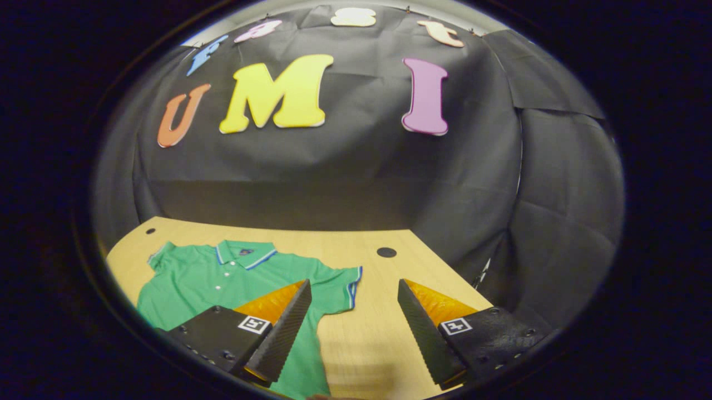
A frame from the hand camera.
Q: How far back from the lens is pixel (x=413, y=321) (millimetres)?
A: 90 mm
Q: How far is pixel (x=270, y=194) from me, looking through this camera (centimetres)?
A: 47.9 cm
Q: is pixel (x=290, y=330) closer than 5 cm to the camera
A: No
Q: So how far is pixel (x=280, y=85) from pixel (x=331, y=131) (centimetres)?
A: 25.6 cm
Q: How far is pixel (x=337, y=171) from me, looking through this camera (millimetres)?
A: 478 mm
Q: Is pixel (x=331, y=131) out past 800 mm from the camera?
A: No
